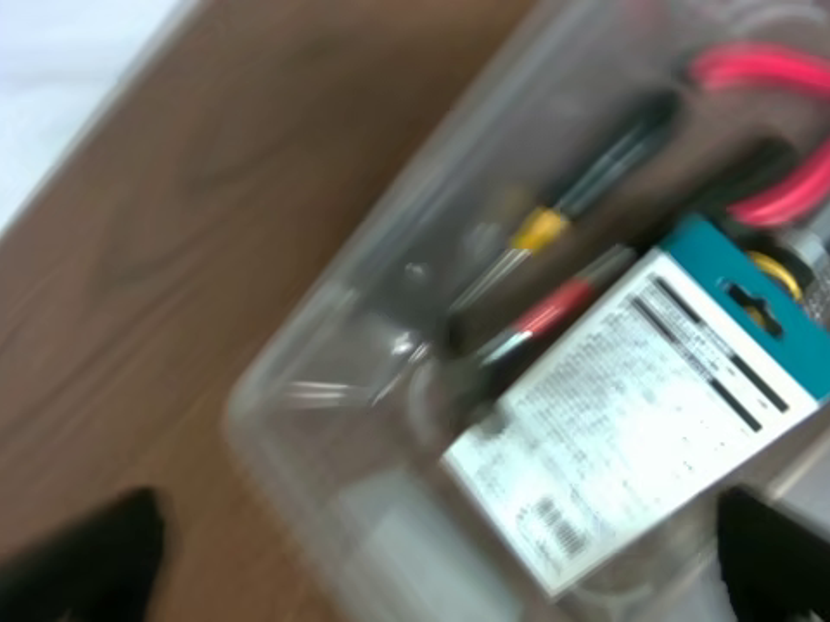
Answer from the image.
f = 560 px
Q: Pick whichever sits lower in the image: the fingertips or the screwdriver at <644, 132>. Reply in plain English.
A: In the image, the fingertips appear lower than the screwdriver at <644, 132>.
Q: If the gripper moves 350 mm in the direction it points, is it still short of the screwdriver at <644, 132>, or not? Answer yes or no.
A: no
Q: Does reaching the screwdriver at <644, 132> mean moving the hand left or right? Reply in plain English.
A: In the photo, the screwdriver at <644, 132> is found to the right of the gripper.
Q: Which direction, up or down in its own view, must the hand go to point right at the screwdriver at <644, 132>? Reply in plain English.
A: In the wrist camera frame, the gripper points at the screwdriver at <644, 132> by going up.
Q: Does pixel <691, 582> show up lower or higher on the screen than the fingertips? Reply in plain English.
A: Pixel <691, 582> is lower in the camera image.
